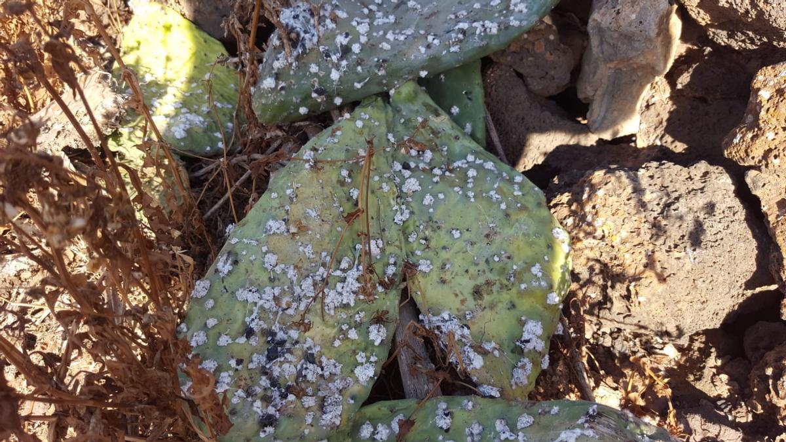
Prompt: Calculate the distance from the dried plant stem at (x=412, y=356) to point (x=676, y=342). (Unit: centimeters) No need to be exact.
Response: About 24 centimeters

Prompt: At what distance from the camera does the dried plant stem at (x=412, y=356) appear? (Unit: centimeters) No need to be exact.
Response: About 79 centimeters

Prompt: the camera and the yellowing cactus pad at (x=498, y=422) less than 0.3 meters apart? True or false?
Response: False

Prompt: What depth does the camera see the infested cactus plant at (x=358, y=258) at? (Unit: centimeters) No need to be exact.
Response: About 78 centimeters

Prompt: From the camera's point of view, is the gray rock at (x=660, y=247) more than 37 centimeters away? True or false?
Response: True

